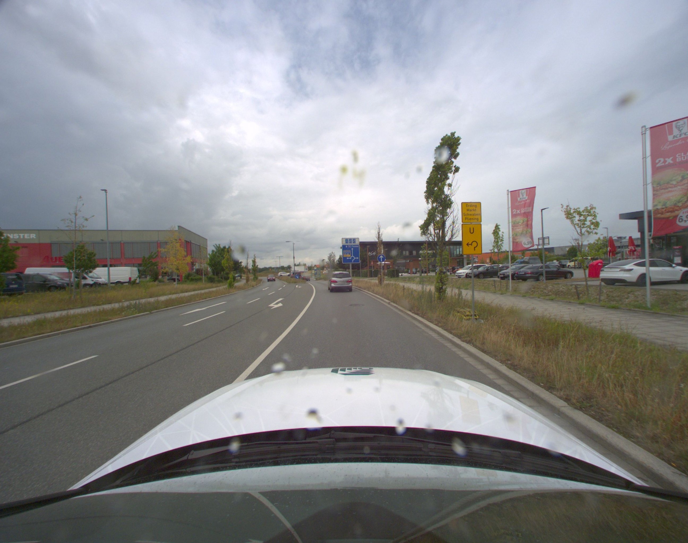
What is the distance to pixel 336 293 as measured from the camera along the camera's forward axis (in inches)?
741

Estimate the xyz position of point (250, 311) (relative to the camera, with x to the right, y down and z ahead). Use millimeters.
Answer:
(-4086, 1706, 10681)

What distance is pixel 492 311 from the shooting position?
779cm

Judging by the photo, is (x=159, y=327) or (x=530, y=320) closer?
(x=530, y=320)

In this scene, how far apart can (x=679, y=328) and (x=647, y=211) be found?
6.86 meters

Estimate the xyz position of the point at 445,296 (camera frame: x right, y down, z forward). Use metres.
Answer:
(3.63, 0.98, 9.65)

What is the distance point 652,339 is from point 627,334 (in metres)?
0.37

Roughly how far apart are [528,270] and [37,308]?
33.3 metres

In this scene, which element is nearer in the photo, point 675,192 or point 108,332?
point 108,332

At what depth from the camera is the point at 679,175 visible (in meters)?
8.93

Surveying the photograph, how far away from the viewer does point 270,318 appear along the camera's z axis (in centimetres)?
895

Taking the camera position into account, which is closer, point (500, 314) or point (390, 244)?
point (500, 314)

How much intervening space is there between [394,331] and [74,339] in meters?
8.76

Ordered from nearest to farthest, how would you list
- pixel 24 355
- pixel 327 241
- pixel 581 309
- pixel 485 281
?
pixel 24 355, pixel 581 309, pixel 485 281, pixel 327 241

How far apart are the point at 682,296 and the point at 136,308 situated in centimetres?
2517

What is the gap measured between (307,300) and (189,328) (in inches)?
278

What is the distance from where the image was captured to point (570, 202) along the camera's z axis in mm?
13482

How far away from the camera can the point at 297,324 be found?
24.6 ft

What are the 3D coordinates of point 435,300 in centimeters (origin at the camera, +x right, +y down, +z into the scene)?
(327, 112, 966)

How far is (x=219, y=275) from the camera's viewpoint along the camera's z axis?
214 feet

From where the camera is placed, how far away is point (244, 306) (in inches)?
507

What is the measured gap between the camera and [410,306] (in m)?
9.34

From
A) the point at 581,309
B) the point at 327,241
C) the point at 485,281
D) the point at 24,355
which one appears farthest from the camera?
the point at 327,241
